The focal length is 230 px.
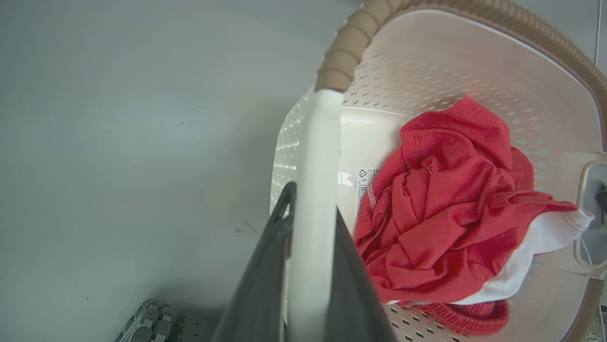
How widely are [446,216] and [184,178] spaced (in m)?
0.344

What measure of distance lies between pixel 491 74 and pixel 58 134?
1.543 ft

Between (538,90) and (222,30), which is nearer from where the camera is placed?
(538,90)

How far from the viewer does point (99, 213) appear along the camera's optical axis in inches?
11.96

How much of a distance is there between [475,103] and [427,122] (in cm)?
3.9

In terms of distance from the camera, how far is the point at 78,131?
11.38 inches

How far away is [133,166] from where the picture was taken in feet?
1.034

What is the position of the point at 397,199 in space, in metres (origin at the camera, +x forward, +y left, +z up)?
(0.213, -0.086, -0.016)

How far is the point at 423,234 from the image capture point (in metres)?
0.190

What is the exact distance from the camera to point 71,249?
0.301m

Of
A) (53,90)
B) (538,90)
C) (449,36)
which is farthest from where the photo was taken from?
(53,90)

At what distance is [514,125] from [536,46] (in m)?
0.106

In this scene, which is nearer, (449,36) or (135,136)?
(449,36)

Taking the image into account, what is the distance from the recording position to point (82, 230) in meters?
0.300

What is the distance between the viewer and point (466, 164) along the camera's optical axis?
0.634 feet

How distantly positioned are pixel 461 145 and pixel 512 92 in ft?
0.173

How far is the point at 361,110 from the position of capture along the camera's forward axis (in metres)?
0.223

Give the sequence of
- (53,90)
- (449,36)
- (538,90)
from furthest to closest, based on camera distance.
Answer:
(53,90) > (538,90) > (449,36)

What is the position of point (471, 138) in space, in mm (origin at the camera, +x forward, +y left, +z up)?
(200, -147, 38)

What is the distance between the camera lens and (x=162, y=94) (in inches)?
12.99

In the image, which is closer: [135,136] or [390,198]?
[390,198]

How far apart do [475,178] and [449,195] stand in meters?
0.027

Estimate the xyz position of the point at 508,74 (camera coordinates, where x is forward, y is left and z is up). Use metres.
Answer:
(0.154, -0.142, 0.075)
